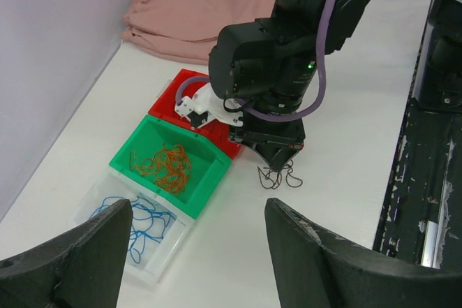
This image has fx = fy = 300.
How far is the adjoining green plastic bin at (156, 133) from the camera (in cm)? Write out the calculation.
Real size ≈ 18.4 cm
Edges: (131, 135), (215, 188)
Size in the image = √((215 - 131)² + (188 - 135)²) = 99 px
Distance = focal length · real size / size in the image = 300 · 18.4 / 99 = 55.8 cm
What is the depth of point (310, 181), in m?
0.491
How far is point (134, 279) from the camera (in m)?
0.505
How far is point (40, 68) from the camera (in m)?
0.693
